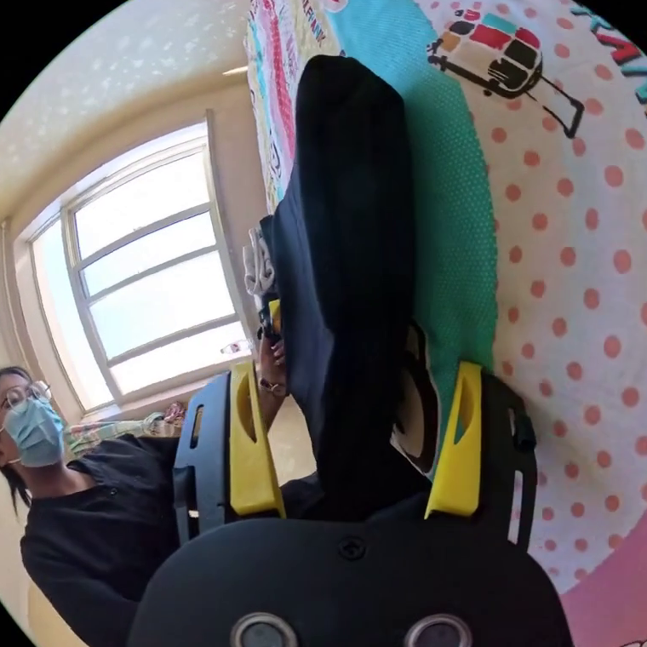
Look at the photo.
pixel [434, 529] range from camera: 3.7 cm
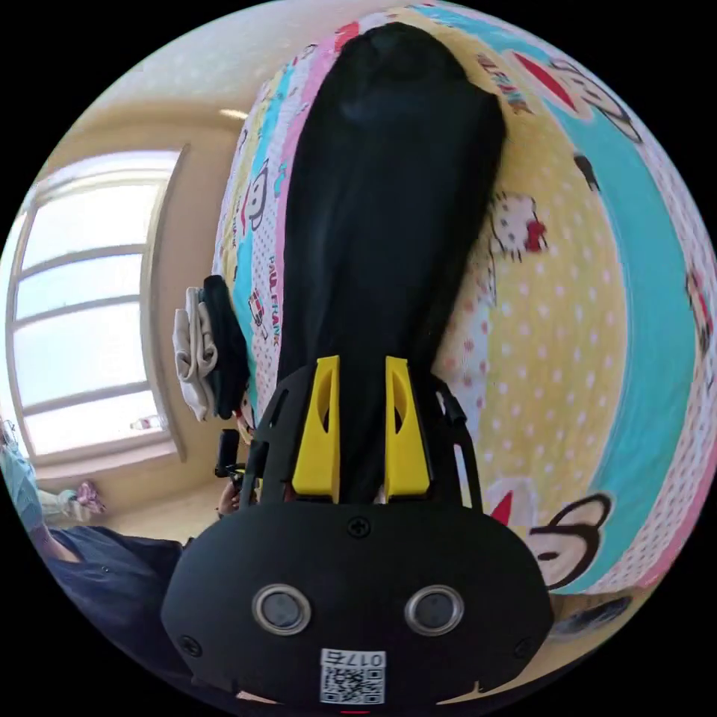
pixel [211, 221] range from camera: 65.1 cm
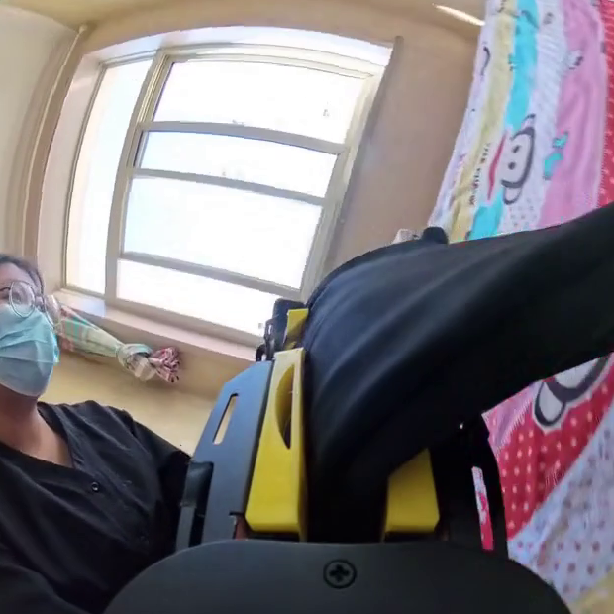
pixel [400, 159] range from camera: 88.4 cm
